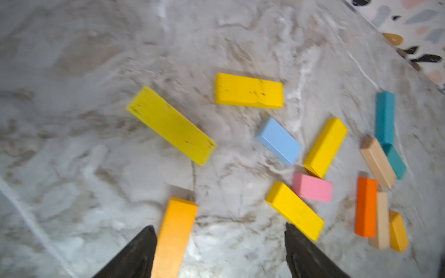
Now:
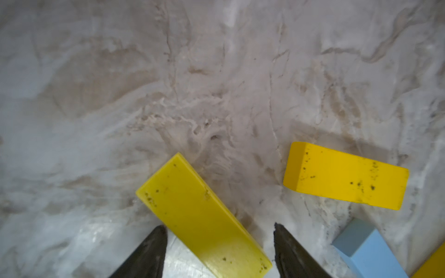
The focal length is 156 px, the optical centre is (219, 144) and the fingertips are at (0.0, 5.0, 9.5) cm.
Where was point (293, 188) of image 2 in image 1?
[217, 99]
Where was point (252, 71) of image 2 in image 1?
[181, 40]
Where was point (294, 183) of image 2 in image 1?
[217, 96]
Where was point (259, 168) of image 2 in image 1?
[198, 95]
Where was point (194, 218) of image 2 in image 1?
[163, 119]
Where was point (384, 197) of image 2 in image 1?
[272, 99]
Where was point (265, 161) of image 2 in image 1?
[201, 91]
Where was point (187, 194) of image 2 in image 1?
[157, 106]
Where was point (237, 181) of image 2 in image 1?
[187, 104]
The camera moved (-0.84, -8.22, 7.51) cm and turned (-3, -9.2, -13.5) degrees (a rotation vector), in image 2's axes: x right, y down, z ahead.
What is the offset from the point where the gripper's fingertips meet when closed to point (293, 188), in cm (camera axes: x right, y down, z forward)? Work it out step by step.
In image 1: (217, 99)
Lens distortion: small, but non-square pixels can throw off triangulation
Depth by eye ≈ 10.3 cm
Right of the camera ≈ 4.9 cm
Down from the camera ≈ 2.7 cm
From the fingertips = (right, down, depth) − fingertips = (4.9, 2.7, 10.3) − (0.0, 5.0, 9.5) = (4.9, -2.3, 0.8) cm
Would closing now pinch that exact spot? no
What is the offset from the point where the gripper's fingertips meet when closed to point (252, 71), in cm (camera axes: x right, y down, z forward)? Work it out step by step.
In image 1: (181, 40)
Lens distortion: small, but non-square pixels can throw off triangulation
Depth by eye ≈ 10.7 cm
Right of the camera ≈ 2.2 cm
Down from the camera ≈ -4.7 cm
From the fingertips = (right, down, depth) − fingertips = (2.2, -4.7, 10.7) − (0.0, 5.0, 9.5) = (2.2, -9.7, 1.2) cm
Would closing now pinch that exact spot? no
